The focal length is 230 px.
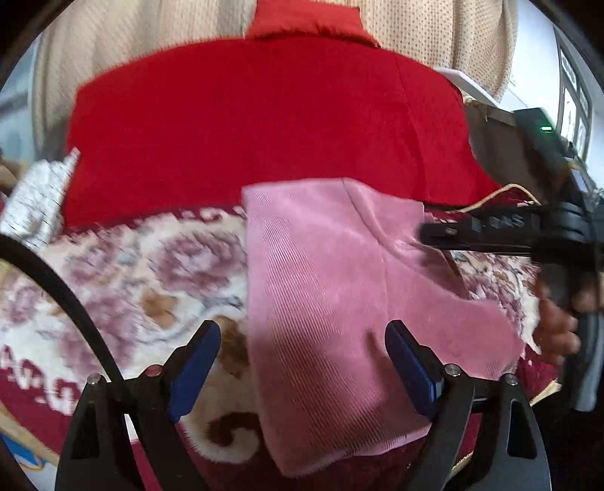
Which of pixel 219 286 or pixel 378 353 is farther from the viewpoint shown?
pixel 219 286

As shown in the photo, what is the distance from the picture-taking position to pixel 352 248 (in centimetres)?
18.4

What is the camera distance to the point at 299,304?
0.479 ft

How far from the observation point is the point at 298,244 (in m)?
0.187

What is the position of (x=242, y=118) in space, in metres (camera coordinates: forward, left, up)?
(0.460, 0.137, 0.332)

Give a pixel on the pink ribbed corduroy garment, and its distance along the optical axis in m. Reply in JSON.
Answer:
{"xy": [332, 303], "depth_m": 0.144}

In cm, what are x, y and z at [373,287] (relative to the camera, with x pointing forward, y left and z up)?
(15.7, -5.1, -1.9)

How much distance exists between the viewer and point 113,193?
40.9 cm

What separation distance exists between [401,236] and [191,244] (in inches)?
11.08

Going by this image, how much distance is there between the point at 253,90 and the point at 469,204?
2.298ft

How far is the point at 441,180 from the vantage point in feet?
1.765

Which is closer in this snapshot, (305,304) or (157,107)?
(305,304)

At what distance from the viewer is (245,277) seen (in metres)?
0.290

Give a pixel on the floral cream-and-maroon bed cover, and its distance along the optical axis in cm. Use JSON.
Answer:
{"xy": [125, 279], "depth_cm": 24.6}

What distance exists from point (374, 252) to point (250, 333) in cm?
11.4

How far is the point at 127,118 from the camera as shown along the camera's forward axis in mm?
398

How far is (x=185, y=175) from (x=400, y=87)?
2.102 ft

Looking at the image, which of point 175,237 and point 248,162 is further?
point 248,162

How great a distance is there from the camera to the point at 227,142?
460 millimetres

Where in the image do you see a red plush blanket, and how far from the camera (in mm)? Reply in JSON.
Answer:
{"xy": [264, 124], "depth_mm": 471}
